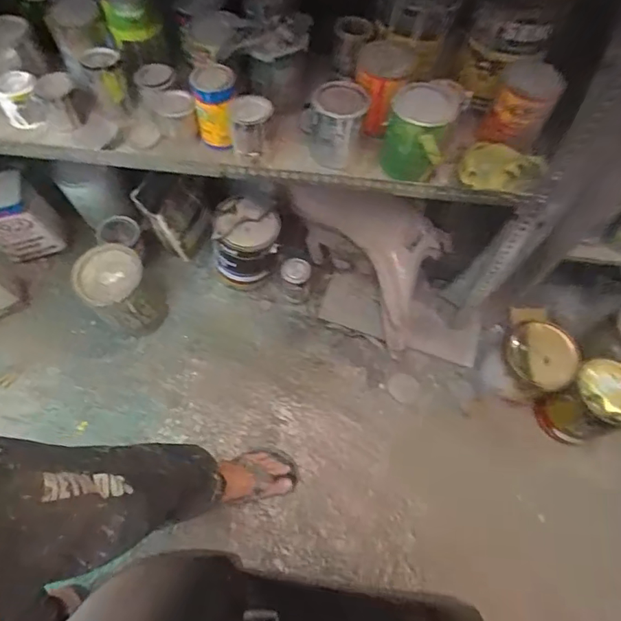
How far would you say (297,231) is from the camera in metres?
1.331

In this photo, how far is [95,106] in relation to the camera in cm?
90.7

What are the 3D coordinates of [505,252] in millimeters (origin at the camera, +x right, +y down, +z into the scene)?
(399, -119, 976)

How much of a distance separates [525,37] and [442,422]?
850 mm

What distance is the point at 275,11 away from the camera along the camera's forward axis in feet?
2.920

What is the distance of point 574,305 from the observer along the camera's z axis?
1.393 meters

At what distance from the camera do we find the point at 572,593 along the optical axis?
39.61 inches

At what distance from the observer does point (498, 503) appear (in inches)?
44.33

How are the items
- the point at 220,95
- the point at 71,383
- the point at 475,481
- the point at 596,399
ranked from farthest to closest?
the point at 71,383 > the point at 475,481 > the point at 596,399 > the point at 220,95

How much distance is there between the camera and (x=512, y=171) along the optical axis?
0.848m

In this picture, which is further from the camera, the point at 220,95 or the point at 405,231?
the point at 405,231

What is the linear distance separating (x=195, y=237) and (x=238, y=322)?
0.268 metres

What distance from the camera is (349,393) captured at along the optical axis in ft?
4.061

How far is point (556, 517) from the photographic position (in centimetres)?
108.4

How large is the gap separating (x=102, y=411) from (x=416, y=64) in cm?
109.0

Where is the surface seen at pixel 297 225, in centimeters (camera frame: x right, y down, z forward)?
(-3.7, -23.5, 131.8)

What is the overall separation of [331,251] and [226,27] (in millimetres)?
613

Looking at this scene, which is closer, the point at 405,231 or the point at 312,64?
the point at 312,64

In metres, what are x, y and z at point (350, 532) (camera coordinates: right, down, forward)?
(0.093, 0.513, 1.102)

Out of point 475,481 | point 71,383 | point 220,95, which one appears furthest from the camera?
point 71,383

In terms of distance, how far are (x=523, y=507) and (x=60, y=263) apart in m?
1.398

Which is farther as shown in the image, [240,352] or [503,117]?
[240,352]

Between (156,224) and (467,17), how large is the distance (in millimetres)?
851
